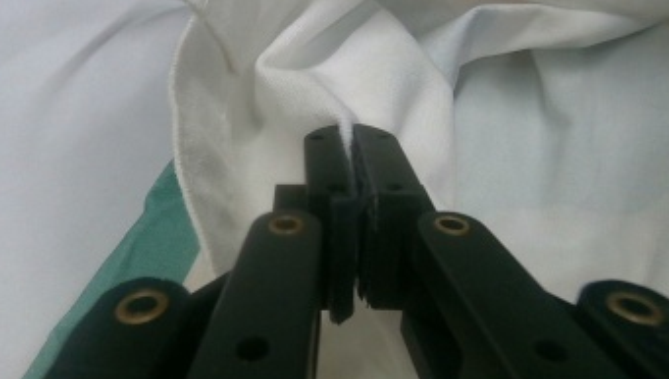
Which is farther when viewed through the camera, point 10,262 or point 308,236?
point 10,262

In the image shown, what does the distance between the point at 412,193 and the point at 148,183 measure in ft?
0.41

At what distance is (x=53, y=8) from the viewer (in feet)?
0.69

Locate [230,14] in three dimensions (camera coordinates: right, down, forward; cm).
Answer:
(-3.1, -5.2, 12.8)

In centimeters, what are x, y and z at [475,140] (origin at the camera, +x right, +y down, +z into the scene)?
(6.1, -2.1, 18.9)

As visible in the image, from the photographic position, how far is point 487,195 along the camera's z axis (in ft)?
0.59

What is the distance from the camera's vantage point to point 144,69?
0.20 m

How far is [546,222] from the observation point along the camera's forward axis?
17.5 centimetres

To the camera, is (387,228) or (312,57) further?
(312,57)

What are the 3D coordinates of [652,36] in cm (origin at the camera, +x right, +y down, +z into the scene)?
(14.4, -6.9, 20.1)

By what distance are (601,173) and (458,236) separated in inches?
5.39

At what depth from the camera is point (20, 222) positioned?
6.38 inches

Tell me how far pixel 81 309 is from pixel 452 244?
135mm

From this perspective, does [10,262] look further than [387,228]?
Yes

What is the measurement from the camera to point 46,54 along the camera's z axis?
0.650ft

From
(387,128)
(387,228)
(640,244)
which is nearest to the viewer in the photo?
(387,228)

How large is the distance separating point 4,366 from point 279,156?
0.12m

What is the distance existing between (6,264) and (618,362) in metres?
0.19

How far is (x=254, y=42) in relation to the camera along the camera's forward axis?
0.466 feet

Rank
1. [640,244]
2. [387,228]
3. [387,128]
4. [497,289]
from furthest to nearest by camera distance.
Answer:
[640,244]
[387,128]
[387,228]
[497,289]

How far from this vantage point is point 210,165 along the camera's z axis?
12.3 centimetres

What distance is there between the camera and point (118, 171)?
17.5cm
